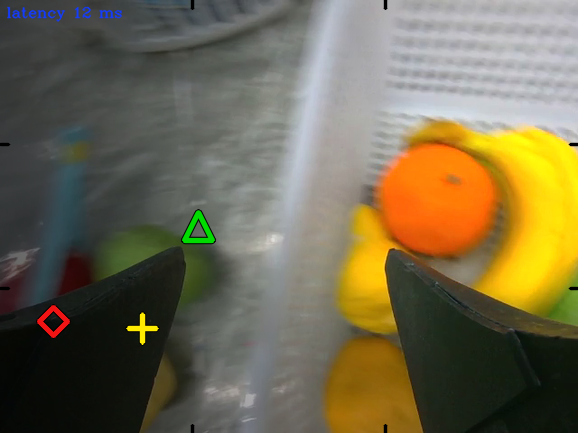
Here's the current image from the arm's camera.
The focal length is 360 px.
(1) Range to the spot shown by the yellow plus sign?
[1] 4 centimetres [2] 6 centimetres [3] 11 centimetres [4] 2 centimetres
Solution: 3
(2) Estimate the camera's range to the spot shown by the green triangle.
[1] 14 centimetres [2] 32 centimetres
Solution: 2
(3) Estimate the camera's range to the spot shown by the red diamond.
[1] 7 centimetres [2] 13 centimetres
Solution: 1
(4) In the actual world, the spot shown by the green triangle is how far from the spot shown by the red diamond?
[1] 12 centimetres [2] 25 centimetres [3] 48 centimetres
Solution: 2
